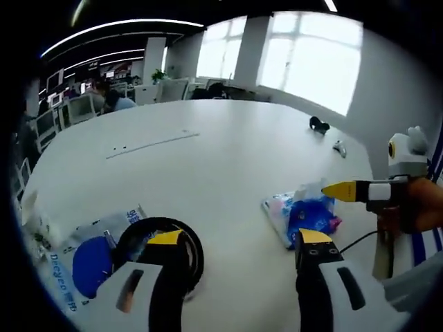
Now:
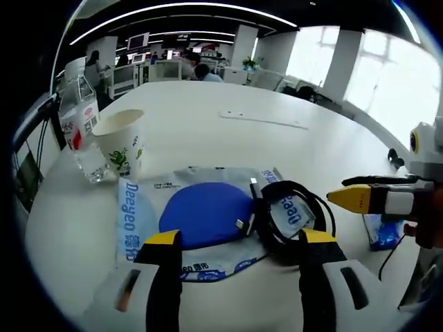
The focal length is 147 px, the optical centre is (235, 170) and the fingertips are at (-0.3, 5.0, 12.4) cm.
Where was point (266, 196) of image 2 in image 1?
[124, 241]
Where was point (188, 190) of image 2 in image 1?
[80, 250]
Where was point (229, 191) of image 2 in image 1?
[100, 244]
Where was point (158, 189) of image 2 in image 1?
[65, 254]
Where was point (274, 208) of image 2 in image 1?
[138, 249]
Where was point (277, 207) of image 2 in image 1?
[142, 246]
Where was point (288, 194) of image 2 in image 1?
[151, 229]
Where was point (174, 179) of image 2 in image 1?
[72, 242]
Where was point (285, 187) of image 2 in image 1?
[146, 225]
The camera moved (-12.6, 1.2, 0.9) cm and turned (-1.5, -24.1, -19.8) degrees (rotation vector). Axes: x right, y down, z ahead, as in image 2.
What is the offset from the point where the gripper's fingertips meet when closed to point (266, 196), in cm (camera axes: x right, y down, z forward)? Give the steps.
Same point in image 1: (124, 241)
Lens distortion: too large to triangulate
Estimated depth ≈ 16.3 cm
Right of the camera = (x - centre x) × depth / focal length = (266 - 235) × 16.3 / 147 = 3.4 cm
Down from the camera = (y - centre y) × depth / focal length = (196 - 170) × 16.3 / 147 = 2.9 cm
From the fingertips = (right, down, depth) - fingertips = (3.4, 2.9, 16.3) - (-0.3, 5.0, 12.4) = (3.7, -2.1, 3.9) cm
Is that point where the fingertips would close? no
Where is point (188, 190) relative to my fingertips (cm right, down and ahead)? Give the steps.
Same point in image 1: (80, 250)
Lens distortion: too large to triangulate
Estimated depth ≈ 16.2 cm
Right of the camera ≈ -5.4 cm
Down from the camera ≈ 2.3 cm
From the fingertips = (right, down, depth) - fingertips = (-5.4, 2.3, 16.2) - (-0.3, 5.0, 12.4) = (-5.1, -2.7, 3.8) cm
Is that point where the fingertips would close? no
